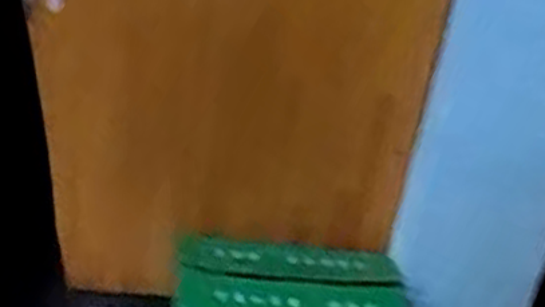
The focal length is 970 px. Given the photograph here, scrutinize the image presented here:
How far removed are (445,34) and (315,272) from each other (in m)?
0.507

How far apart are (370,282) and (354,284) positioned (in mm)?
40

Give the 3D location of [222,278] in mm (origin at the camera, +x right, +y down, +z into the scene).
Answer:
(-90, 229, 1768)

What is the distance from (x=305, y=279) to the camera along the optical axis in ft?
6.011

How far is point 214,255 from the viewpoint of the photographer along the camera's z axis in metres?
1.840

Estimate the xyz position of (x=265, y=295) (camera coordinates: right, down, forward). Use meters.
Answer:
(-0.012, 0.260, 1.768)

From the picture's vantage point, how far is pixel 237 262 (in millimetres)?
1875

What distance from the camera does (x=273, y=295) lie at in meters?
1.781

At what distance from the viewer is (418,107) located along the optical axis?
1.900m

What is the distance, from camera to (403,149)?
194.9 centimetres

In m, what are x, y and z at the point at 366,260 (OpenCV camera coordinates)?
(0.185, 0.213, 1.934)

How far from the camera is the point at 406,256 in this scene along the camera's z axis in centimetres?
239.8

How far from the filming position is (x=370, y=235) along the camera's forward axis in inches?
81.29

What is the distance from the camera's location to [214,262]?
1.832 metres

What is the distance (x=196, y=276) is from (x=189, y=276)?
2.0 centimetres
